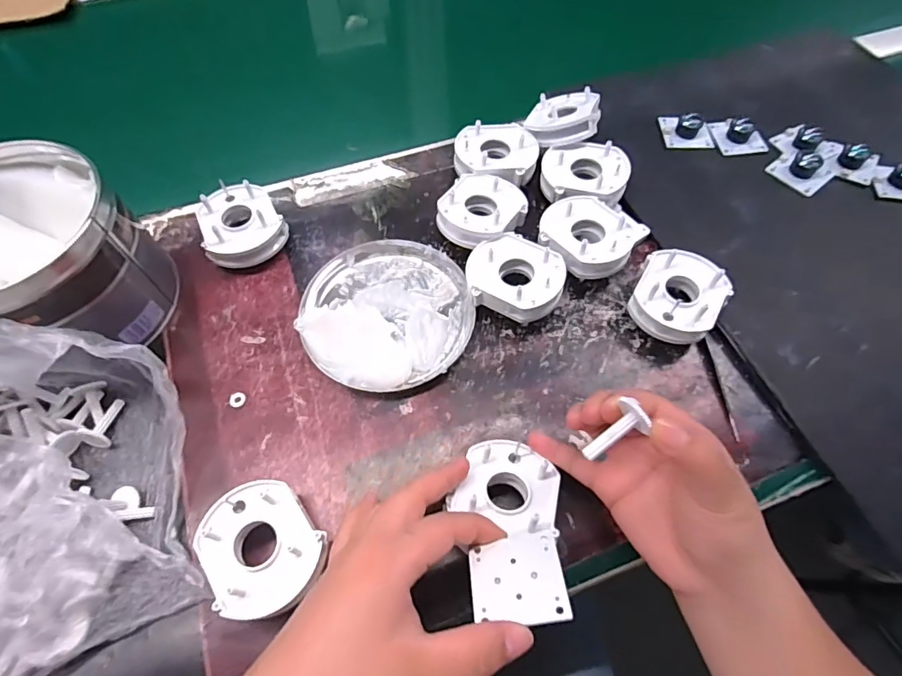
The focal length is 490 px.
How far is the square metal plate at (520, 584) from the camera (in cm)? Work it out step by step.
Opposite edges: (470, 579), (564, 579)
Real size ≈ 4.5 cm
Size in the image = 564 - 470 = 94 px
Distance from the camera = focal length × real size / size in the image = 490 × 4.5 / 94 = 23.5 cm
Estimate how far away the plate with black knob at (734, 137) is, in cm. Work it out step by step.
Opposite edges: (707, 124), (768, 150)
Real size ≈ 6.2 cm
Size in the image = √((768 - 707)² + (150 - 124)²) = 66 px
Distance from the camera = focal length × real size / size in the image = 490 × 6.2 / 66 = 46.0 cm
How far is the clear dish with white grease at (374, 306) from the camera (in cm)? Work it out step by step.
Opposite edges: (294, 323), (475, 322)
Real size ≈ 13.6 cm
Size in the image = √((475 - 294)² + (323 - 322)²) = 181 px
Distance from the camera = focal length × real size / size in the image = 490 × 13.6 / 181 = 36.8 cm
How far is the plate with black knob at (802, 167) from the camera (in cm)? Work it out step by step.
Opposite edges: (785, 185), (820, 154)
Real size ≈ 4.1 cm
Size in the image = √((820 - 785)² + (185 - 154)²) = 47 px
Distance from the camera = focal length × real size / size in the image = 490 × 4.1 / 47 = 42.7 cm
